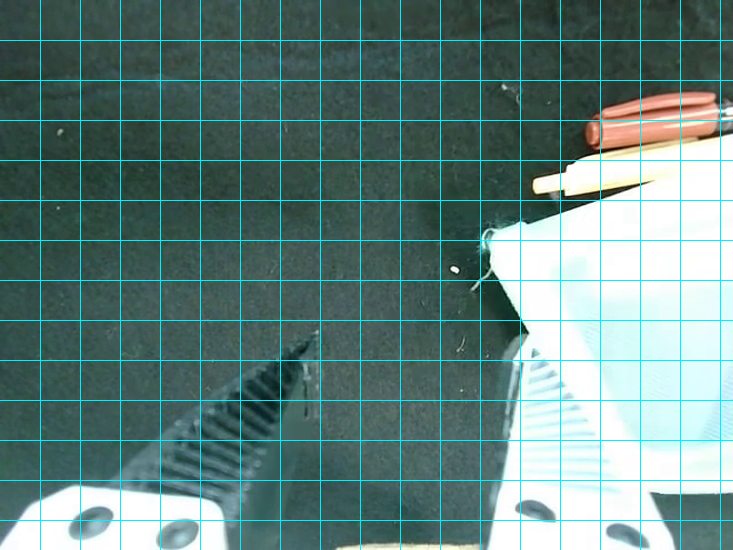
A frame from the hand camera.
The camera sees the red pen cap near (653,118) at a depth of 17.8 centimeters.
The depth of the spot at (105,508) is 7.5 centimeters.
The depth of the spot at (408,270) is 20.1 centimeters.
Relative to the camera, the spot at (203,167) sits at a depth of 19.7 centimeters.
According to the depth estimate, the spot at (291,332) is 20.8 centimeters from the camera.
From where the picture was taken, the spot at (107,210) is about 20.2 centimeters away.
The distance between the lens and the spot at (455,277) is 20.0 centimeters.
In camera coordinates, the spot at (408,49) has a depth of 18.6 centimeters.
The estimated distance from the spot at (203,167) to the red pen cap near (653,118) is 16.2 centimeters.
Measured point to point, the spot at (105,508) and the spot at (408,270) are 14.1 centimeters apart.
